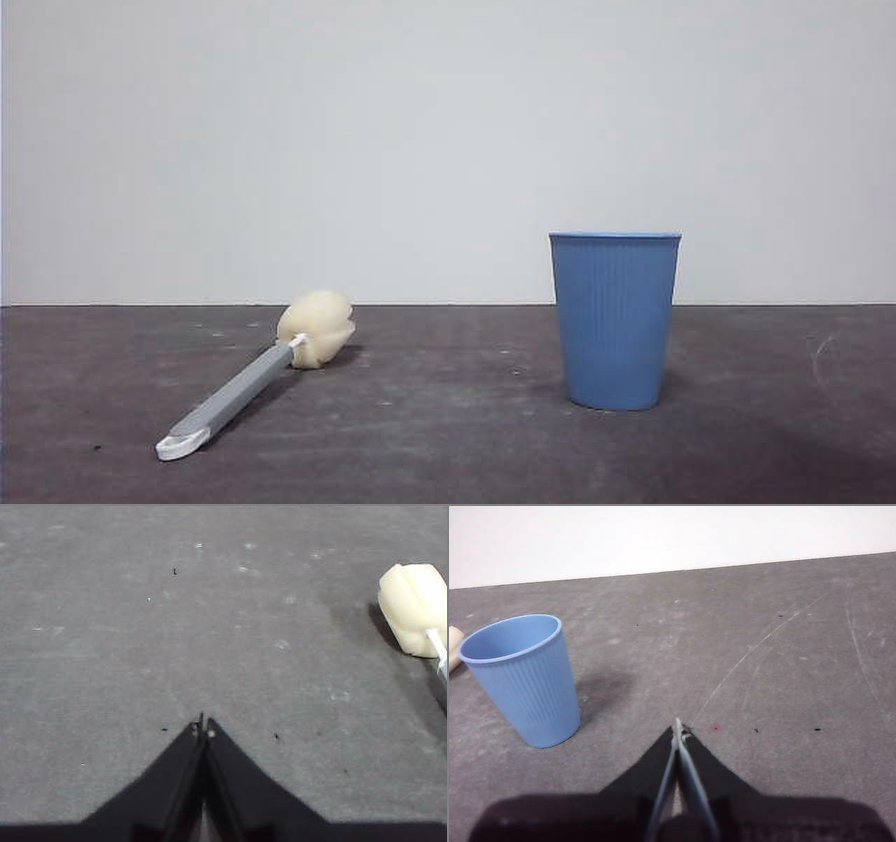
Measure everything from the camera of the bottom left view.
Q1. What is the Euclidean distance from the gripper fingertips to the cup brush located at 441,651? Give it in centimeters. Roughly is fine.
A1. 28 centimeters.

